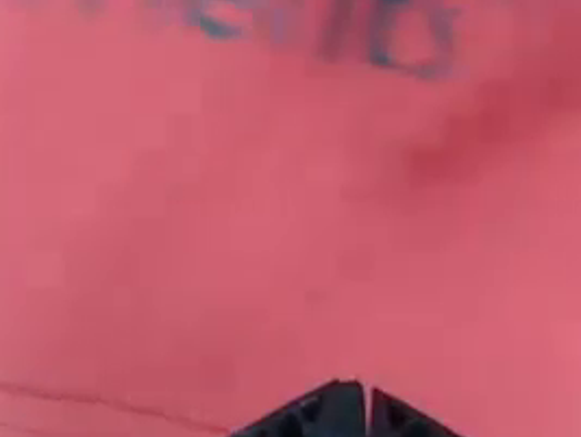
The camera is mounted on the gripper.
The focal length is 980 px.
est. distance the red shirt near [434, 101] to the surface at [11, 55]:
6.8 centimetres
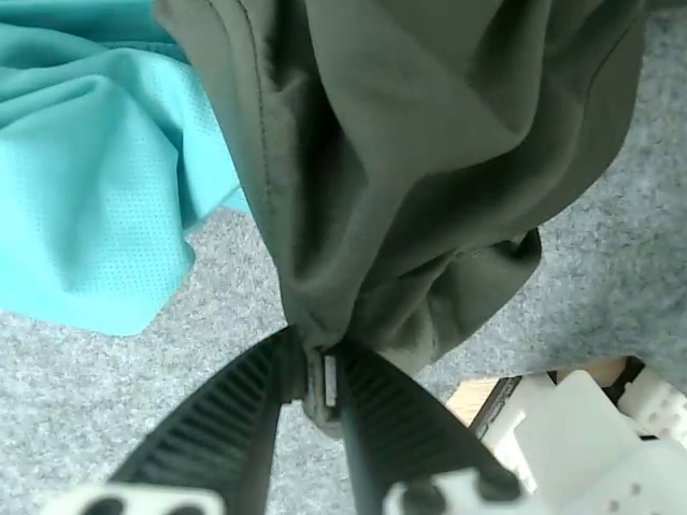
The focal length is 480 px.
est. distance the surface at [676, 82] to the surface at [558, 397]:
13.5 centimetres
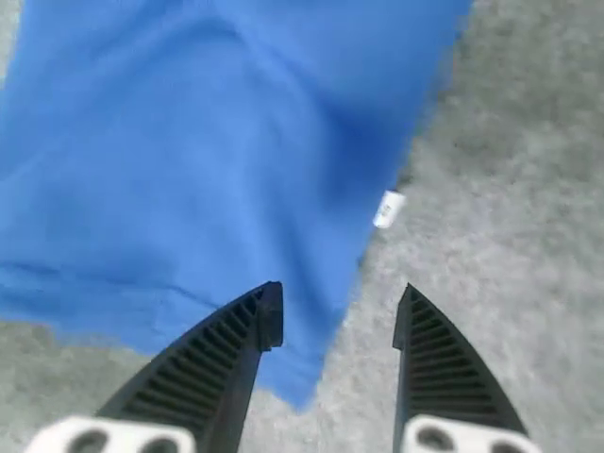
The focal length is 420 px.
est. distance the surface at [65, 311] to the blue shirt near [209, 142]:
11.0 centimetres
